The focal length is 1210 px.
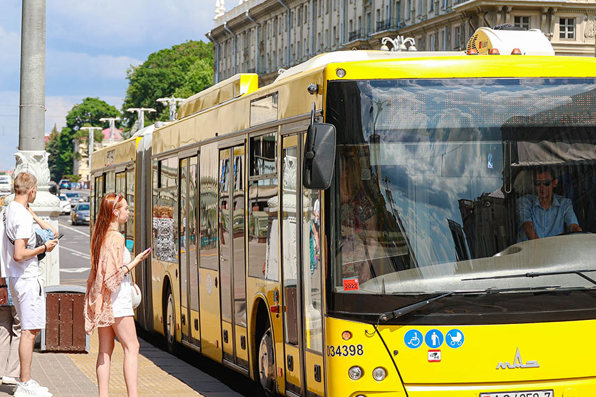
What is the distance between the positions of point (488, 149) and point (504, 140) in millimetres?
137

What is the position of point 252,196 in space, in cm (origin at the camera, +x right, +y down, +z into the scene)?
(-39, -1, 1030)

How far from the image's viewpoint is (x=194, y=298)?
12844 mm

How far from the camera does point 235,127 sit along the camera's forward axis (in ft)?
36.1

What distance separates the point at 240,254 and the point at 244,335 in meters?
0.72

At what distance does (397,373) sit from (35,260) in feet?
11.4

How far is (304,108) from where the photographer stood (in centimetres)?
879

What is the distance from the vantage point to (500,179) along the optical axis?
818cm

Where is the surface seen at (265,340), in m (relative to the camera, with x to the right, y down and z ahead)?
(-0.26, 1.16, 9.93)

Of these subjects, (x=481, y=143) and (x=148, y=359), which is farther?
(x=148, y=359)

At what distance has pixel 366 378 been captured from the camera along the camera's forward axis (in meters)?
8.02

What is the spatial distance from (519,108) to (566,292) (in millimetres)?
1297

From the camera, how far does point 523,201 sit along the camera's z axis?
8159mm

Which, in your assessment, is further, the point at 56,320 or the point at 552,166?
the point at 56,320

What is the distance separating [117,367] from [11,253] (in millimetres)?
3284

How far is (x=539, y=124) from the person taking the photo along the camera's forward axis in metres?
8.31

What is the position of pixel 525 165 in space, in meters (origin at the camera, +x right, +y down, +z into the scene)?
(1.55, -0.23, 8.25)

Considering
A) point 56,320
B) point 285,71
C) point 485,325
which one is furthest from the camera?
point 56,320

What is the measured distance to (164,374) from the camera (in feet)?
41.1

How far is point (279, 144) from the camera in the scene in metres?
9.46

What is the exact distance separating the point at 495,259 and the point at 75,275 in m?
25.1

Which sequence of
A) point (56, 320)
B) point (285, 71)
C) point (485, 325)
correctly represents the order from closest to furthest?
1. point (485, 325)
2. point (285, 71)
3. point (56, 320)

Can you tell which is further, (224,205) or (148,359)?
(148,359)
